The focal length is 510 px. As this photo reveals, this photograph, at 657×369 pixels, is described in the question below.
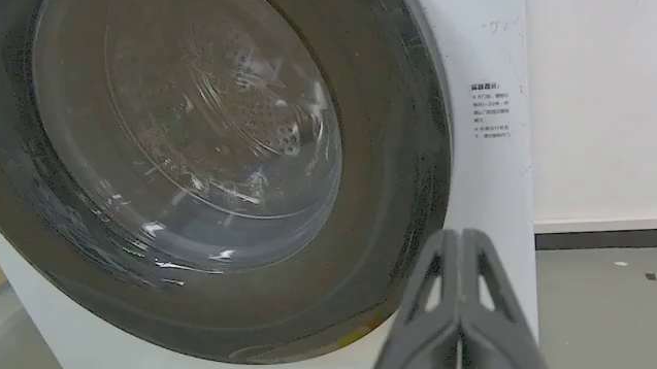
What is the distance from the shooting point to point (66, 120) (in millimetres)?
570

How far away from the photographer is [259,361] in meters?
0.552

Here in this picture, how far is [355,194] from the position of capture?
17.42 inches

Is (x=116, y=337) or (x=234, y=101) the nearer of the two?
(x=234, y=101)

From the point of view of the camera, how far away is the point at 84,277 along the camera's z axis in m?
0.588

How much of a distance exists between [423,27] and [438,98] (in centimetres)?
5.0

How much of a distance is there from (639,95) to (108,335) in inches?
34.24

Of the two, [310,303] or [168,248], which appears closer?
[310,303]

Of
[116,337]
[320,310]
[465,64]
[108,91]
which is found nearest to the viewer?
[465,64]

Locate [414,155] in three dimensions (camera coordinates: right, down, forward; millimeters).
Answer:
(65, -23, 390)

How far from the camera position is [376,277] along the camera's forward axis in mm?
453

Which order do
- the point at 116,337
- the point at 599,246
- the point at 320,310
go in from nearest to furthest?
the point at 320,310 < the point at 116,337 < the point at 599,246

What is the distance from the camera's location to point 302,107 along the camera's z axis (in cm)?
50.8

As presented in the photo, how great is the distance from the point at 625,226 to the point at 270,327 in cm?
73.1

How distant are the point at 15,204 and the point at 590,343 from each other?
76.3 cm

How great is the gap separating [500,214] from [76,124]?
43.0 centimetres

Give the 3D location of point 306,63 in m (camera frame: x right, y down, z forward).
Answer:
(-0.017, -0.106, 0.474)

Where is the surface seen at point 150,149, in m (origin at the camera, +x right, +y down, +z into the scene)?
(-0.182, -0.035, 0.591)

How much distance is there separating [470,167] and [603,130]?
22.32 inches

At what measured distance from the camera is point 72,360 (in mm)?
716

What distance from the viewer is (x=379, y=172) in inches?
16.42

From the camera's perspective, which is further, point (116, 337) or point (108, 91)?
point (116, 337)

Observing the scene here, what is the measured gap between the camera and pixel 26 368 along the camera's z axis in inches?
42.68
